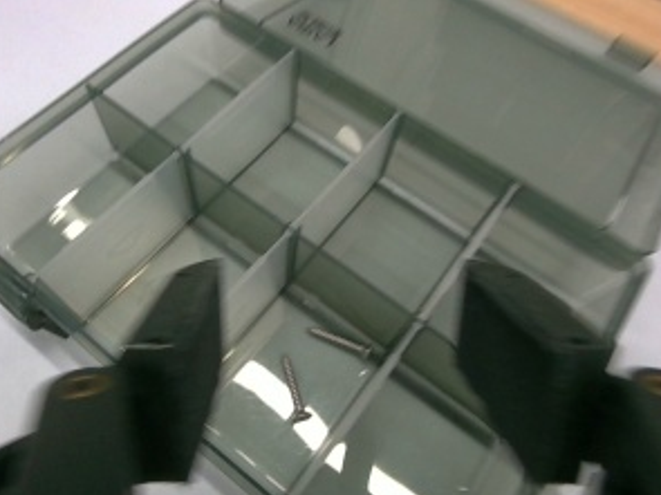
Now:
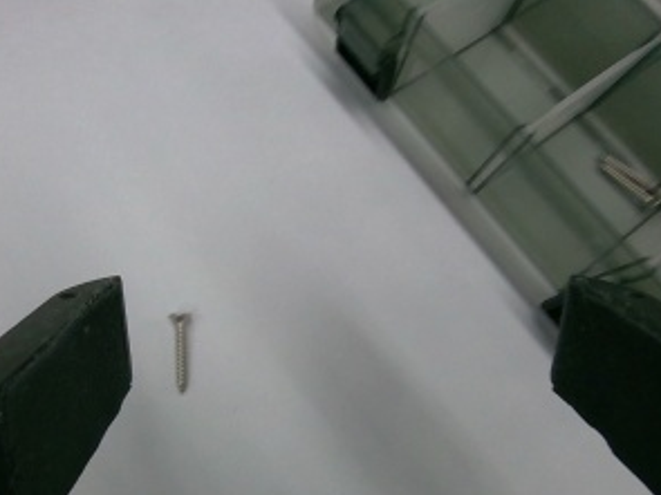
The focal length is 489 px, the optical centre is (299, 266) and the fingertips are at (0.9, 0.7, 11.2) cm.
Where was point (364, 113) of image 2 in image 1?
[53, 346]
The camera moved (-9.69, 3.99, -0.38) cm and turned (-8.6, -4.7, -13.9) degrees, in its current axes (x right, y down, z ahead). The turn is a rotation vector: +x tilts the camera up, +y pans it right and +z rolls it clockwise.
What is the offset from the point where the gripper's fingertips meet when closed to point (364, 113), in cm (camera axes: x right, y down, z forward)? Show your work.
Same point in image 1: (53, 346)
Lens distortion: small
Corrected for the turn = (53, 346) rotated by (8.6, 4.7, 13.9) degrees = (99, 217)
Parallax in x = 99 − 364 = -265 px
Pixels from centre = 99 − 299 = -200 px
Depth = (focal length × move right − pixels from centre × move ahead) ÷ parallax = (489 × (-9.69) − (-200) × (-0.38)) ÷ (-265) = (-4738.41 − 76) ÷ (-265) = -4814.41 ÷ (-265) = 18.2 cm
Right of the camera = (x − centre x) × depth ÷ focal length = (364 − 299) × 18.2 ÷ 489 = 2.4 cm
Down from the camera = (y − centre y) × depth ÷ focal length = (113 − 266) × 18.2 ÷ 489 = -5.7 cm
Offset = (right, down, depth) − fingertips = (2.4, -5.7, 18.2) − (0.9, 0.7, 11.2) = (1.5, -6.4, 7.0) cm
Between the fingers? no
